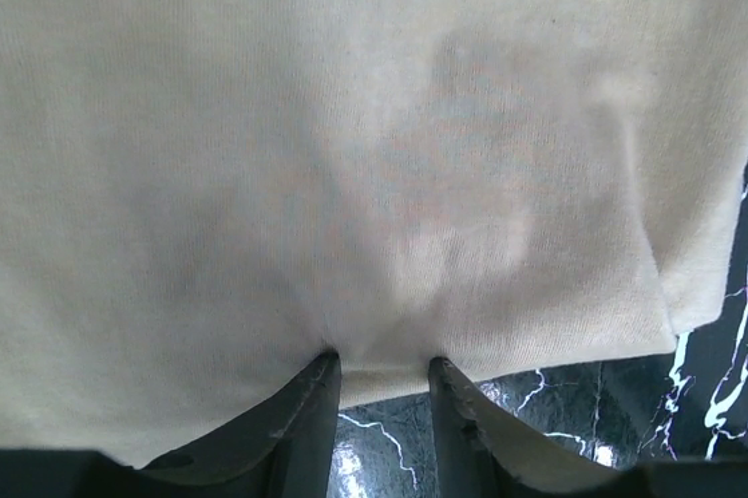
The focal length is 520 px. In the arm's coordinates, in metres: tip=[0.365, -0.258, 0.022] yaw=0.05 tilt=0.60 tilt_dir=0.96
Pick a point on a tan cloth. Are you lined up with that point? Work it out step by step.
Tan cloth: at (226, 178)
Where the gripper would land, going straight down: (378, 369)
Offset right in the picture ≈ -0.036 m
Offset up in the picture ≈ 0.056 m
Picture right, in the arm's axes = (cos(yaw), sin(yaw)) = (cos(0.05), sin(0.05)) = (0.999, 0.050)
Picture up, in the arm's axes = (-sin(yaw), cos(yaw)) = (-0.050, 0.999)
Move = offset right × picture right + offset up × picture up = -0.036 × (0.999, 0.050) + 0.056 × (-0.050, 0.999) = (-0.039, 0.054) m
Goal = tip + move = (0.365, -0.258) + (-0.039, 0.054) = (0.326, -0.204) m
Length of the move = √((-0.039)² + 0.054²) = 0.067 m
Lined up (within 0.02 m)? 0.067 ≥ 0.02, so no
